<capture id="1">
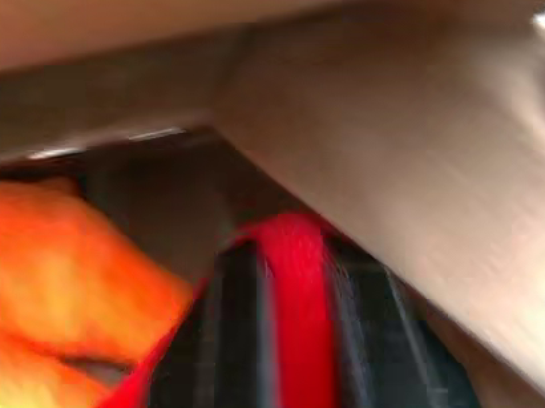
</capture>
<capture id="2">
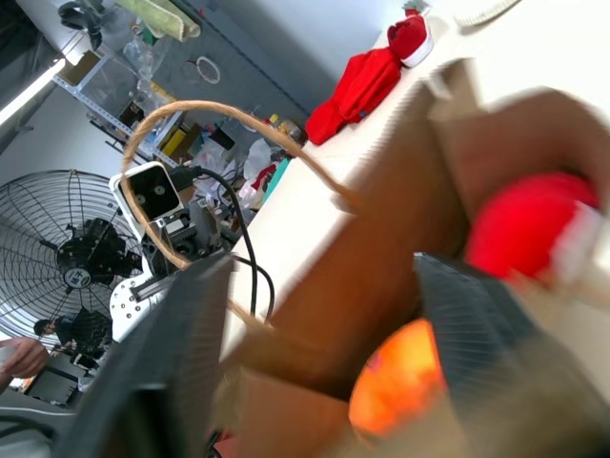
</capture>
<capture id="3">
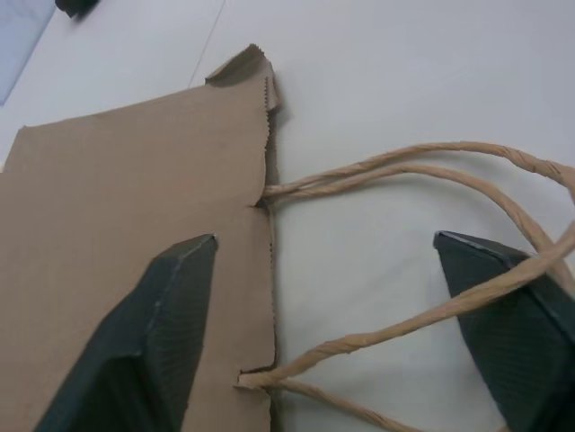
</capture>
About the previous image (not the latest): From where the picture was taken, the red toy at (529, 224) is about 7 inches away.
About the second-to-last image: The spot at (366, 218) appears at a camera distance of 9 inches.
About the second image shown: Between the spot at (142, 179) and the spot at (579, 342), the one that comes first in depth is the spot at (579, 342).
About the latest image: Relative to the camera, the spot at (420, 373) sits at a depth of 4 inches.
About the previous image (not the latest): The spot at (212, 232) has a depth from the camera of 12 inches.
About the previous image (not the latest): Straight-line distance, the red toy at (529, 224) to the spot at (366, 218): 3 inches.
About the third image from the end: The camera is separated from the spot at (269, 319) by 3 inches.
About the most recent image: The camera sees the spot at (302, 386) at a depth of 4 inches.
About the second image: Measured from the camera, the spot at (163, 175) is 12 inches away.
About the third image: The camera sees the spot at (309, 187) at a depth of 6 inches.
